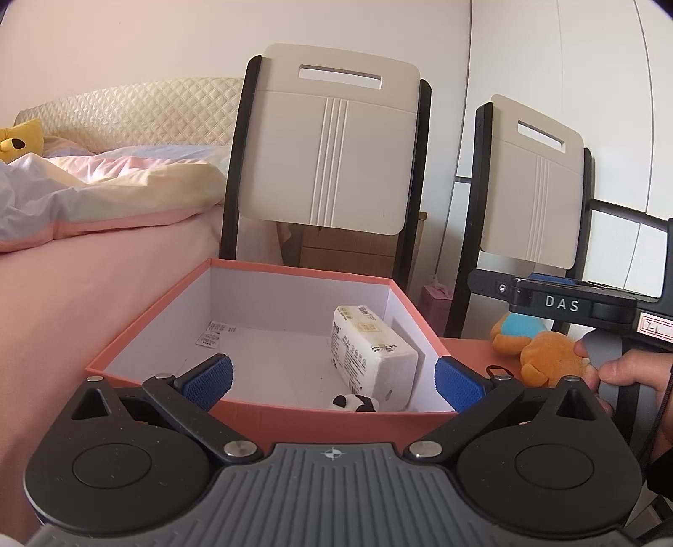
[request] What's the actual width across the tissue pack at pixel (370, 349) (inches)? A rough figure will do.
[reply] 3in
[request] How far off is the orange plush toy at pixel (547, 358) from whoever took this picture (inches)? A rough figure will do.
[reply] 13in
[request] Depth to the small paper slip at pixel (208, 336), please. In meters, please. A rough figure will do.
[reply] 0.45m
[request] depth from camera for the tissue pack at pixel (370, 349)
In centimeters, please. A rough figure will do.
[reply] 33cm
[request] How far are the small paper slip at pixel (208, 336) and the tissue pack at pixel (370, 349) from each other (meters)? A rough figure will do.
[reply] 0.26m
